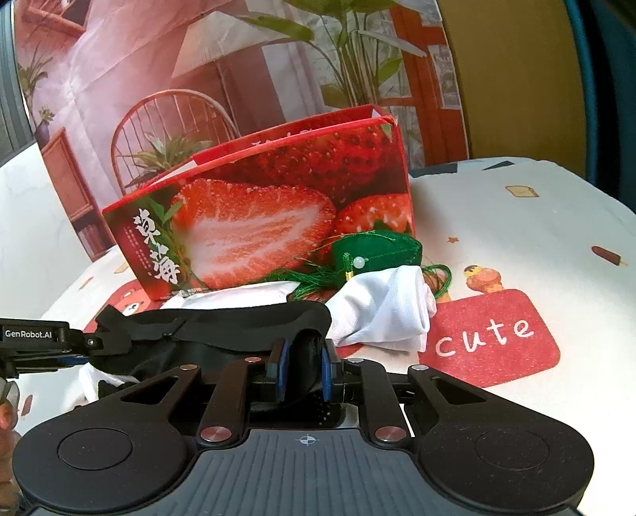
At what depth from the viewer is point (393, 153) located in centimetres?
19.5

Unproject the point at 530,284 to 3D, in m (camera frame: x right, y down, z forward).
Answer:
(0.179, 0.006, 0.184)

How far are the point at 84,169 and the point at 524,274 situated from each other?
3.510 feet

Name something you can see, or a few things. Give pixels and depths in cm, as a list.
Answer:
- strawberry box (254, 214): 24.4 cm
- white flat packet (239, 296): 27.4 cm
- counter (517, 222): 25.6 cm

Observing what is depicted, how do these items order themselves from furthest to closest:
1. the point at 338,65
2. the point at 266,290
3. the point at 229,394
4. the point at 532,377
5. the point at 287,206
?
the point at 338,65 → the point at 266,290 → the point at 287,206 → the point at 532,377 → the point at 229,394

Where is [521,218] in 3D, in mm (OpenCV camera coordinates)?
(243, -66, 261)

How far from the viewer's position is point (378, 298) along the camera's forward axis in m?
0.177

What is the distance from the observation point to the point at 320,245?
0.825 ft

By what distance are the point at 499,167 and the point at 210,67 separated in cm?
63.4

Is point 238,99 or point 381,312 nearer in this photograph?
point 381,312

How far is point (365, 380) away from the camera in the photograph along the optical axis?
0.268ft

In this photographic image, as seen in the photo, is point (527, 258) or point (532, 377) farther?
point (527, 258)

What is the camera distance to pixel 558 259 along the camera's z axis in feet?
0.630

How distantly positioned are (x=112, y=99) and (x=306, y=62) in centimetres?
53.2

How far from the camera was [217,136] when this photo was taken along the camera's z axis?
632 mm

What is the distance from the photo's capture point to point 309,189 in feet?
0.735

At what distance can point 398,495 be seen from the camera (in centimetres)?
3.9

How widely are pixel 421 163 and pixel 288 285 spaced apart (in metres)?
0.508
